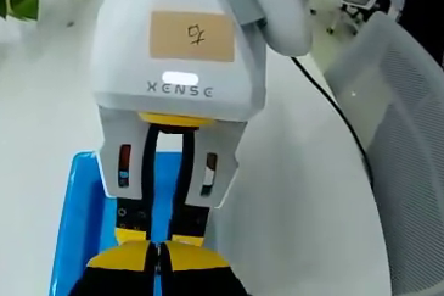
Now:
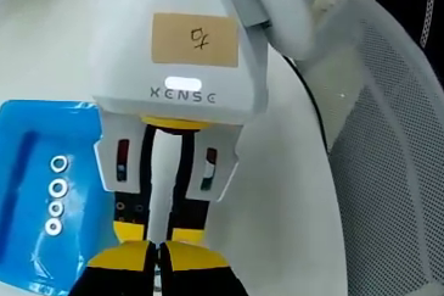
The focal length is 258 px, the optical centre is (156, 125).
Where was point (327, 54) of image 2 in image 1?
[355, 77]
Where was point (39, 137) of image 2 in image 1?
hidden
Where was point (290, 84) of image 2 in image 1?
[325, 109]
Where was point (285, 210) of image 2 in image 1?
[334, 226]
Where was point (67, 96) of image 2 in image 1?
hidden
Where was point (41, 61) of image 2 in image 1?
[90, 101]
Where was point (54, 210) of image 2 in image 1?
hidden
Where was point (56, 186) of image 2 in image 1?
hidden
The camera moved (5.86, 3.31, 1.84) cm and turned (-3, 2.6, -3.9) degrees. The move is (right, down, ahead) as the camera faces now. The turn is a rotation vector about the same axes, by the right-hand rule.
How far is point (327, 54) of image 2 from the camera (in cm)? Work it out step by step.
In image 1: (355, 77)
Lens distortion: too large to triangulate
Depth by eye ≈ 31.6 cm
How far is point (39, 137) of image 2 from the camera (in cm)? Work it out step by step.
In image 1: hidden, so can't triangulate
Depth by eye ≈ 26.8 cm
